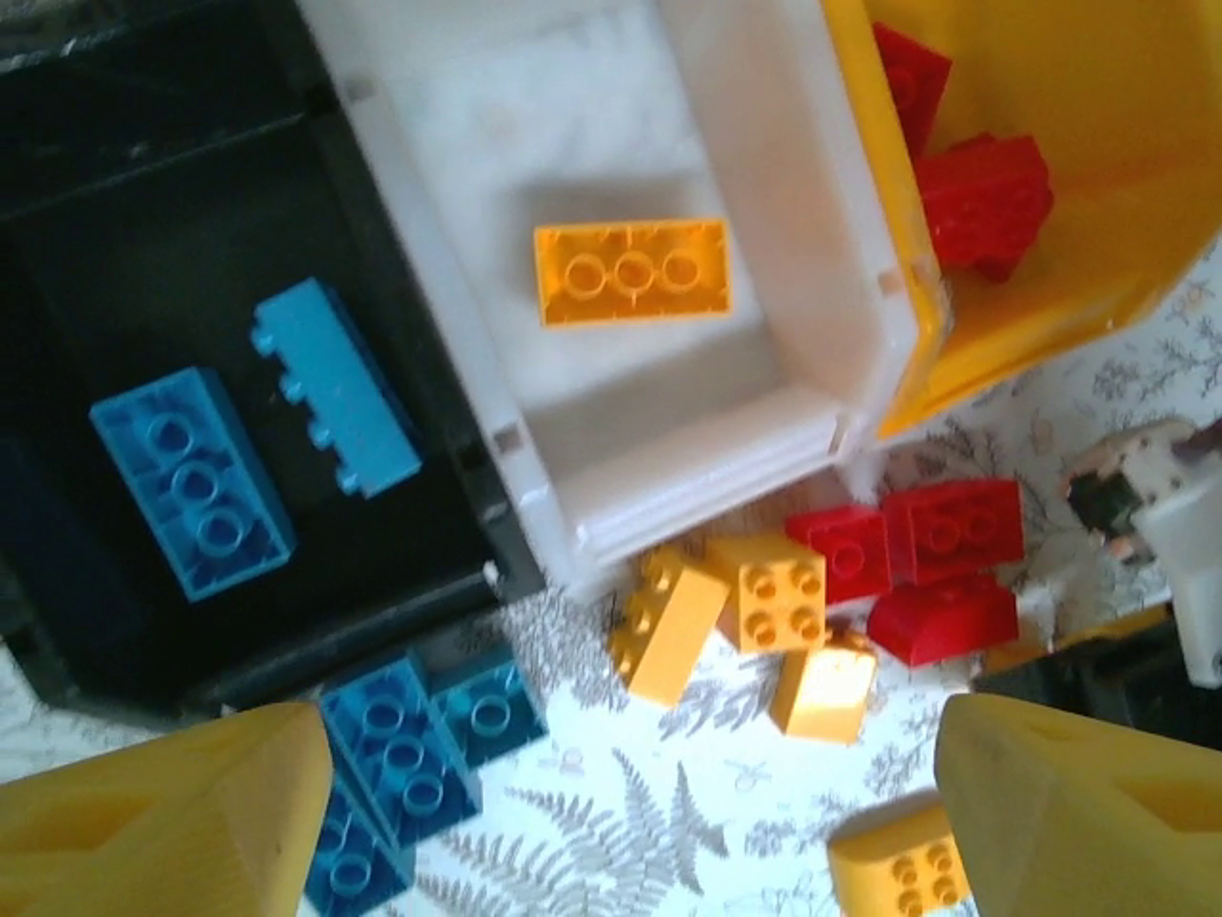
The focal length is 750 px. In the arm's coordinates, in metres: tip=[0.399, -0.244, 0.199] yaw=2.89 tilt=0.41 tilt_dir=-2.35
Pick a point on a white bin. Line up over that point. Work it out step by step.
White bin: at (764, 230)
Going straight down, the gripper lands at: (537, 543)
Gap right in the picture ≈ 0.081 m
Gap up in the picture ≈ 0.094 m
Picture right, in the arm's axes = (cos(yaw), sin(yaw)) = (cos(2.89), sin(2.89)) = (-0.969, 0.249)
Picture up, in the arm's axes = (-sin(yaw), cos(yaw)) = (-0.249, -0.969)
Move = gap right * picture right + gap up * picture up = 0.081 * (-0.969, 0.249) + 0.094 * (-0.249, -0.969) = (-0.102, -0.071) m
Target = tip + move = (0.399, -0.244) + (-0.102, -0.071) = (0.297, -0.315) m
Distance to move = sqrt((-0.102)^2 + (-0.071)^2) = 0.124 m
Lined up already (within 0.02 m)? 0.124 >= 0.02, so no
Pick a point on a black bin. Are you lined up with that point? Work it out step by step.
Black bin: at (115, 230)
Going straight down, the gripper lands at: (537, 543)
Gap right in the picture ≈ -0.123 m
Gap up in the picture ≈ 0.095 m
Picture right, in the arm's axes = (cos(yaw), sin(yaw)) = (cos(2.89), sin(2.89)) = (-0.969, 0.249)
Picture up, in the arm's axes = (-sin(yaw), cos(yaw)) = (-0.249, -0.969)
Move = gap right * picture right + gap up * picture up = -0.123 * (-0.969, 0.249) + 0.095 * (-0.249, -0.969) = (0.096, -0.123) m
Target = tip + move = (0.399, -0.244) + (0.096, -0.123) = (0.495, -0.367) m
Distance to move = sqrt(0.096^2 + (-0.123)^2) = 0.156 m
Lined up (within 0.02 m)? 0.156 >= 0.02, so no
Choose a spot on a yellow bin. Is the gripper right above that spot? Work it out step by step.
Yellow bin: at (1127, 174)
Going straight down, the gripper lands at: (537, 543)
Gap right in the picture ≈ 0.204 m
Gap up in the picture ≈ 0.111 m
Picture right, in the arm's axes = (cos(yaw), sin(yaw)) = (cos(2.89), sin(2.89)) = (-0.969, 0.249)
Picture up, in the arm's axes = (-sin(yaw), cos(yaw)) = (-0.249, -0.969)
Move = gap right * picture right + gap up * picture up = 0.204 * (-0.969, 0.249) + 0.111 * (-0.249, -0.969) = (-0.225, -0.057) m
Target = tip + move = (0.399, -0.244) + (-0.225, -0.057) = (0.174, -0.301) m
Distance to move = sqrt((-0.225)^2 + (-0.057)^2) = 0.232 m
Lined up (within 0.02 m)? 0.232 >= 0.02, so no
